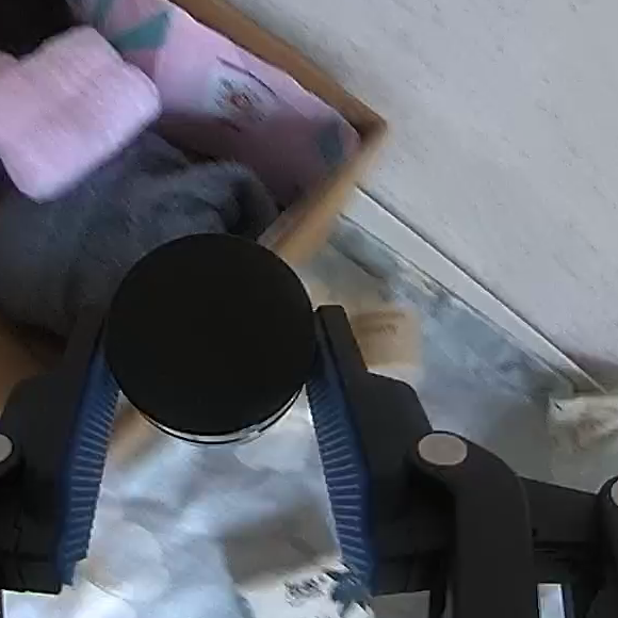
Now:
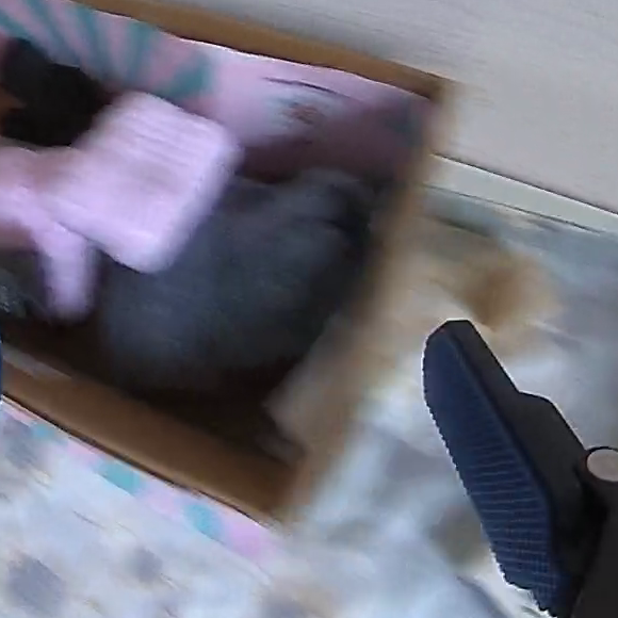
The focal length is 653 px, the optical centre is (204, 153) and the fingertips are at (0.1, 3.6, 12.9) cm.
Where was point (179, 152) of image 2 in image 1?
[102, 96]
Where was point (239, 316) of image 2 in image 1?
[106, 272]
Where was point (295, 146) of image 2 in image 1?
[218, 129]
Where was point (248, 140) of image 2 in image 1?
[174, 107]
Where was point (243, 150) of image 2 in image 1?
[161, 115]
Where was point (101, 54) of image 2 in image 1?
out of view
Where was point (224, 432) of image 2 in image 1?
[59, 374]
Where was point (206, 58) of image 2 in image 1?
[166, 17]
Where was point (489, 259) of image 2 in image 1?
[369, 302]
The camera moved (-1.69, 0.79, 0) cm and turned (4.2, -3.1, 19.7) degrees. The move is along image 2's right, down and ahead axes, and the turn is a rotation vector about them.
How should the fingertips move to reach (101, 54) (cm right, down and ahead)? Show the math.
Match in image 1: out of view, so can't triangulate
Depth by eye ≈ 30.7 cm
Right of the camera = (x - centre x) × depth / focal length = (101 - 204) × 30.7 / 653 = -4.8 cm
Down from the camera = (y - centre y) × depth / focal length = (54 - 153) × 30.7 / 653 = -4.7 cm
Offset = (right, down, depth) - fingertips = (-4.8, -4.7, 30.7) - (0.1, 3.6, 12.9) = (-4.9, -8.3, 17.8) cm
Between the fingers? no
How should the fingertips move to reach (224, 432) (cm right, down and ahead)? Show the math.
Match in image 1: (59, 374)
Lens distortion: too large to triangulate
Depth by eye ≈ 23.9 cm
Right of the camera ≈ 0.8 cm
Down from the camera ≈ 10.9 cm
Offset = (right, down, depth) - fingertips = (0.8, 10.9, 23.9) - (0.1, 3.6, 12.9) = (0.7, 7.3, 11.0) cm
Between the fingers? no
